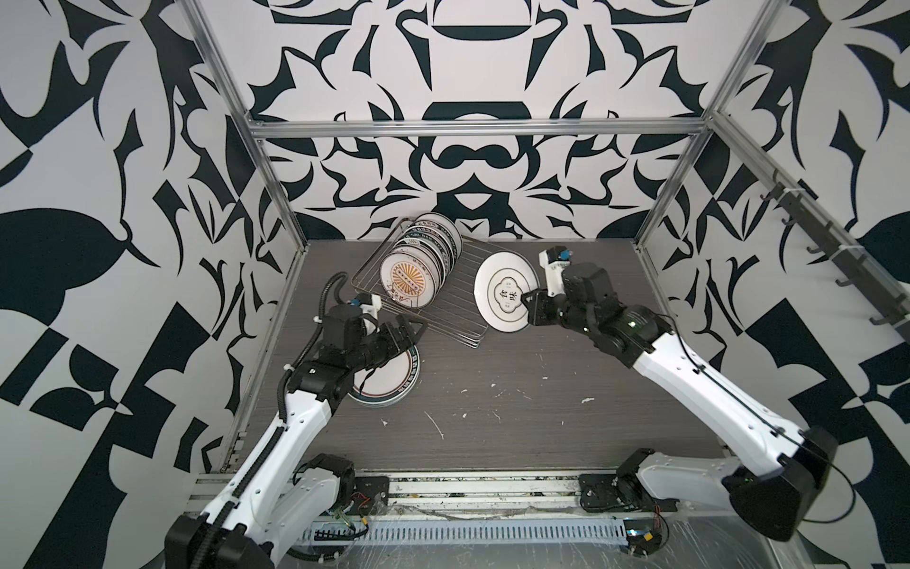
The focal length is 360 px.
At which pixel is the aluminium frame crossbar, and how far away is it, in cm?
(256, 127), 93.1 cm
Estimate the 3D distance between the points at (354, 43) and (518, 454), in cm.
100.0
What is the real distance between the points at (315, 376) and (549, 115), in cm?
83.8
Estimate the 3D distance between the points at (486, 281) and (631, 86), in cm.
60.2
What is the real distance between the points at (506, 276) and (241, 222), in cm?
71.7
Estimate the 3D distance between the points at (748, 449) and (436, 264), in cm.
73.1
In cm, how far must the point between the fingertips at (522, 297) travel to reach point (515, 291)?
2.0
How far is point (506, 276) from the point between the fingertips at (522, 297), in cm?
5.8
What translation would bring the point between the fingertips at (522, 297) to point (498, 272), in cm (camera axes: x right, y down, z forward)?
-4.6, -5.3, 4.2
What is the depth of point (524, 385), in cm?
91.0
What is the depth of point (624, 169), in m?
1.073
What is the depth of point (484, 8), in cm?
75.6
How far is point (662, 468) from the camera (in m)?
0.607
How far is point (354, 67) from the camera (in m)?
0.844
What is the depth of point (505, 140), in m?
0.999
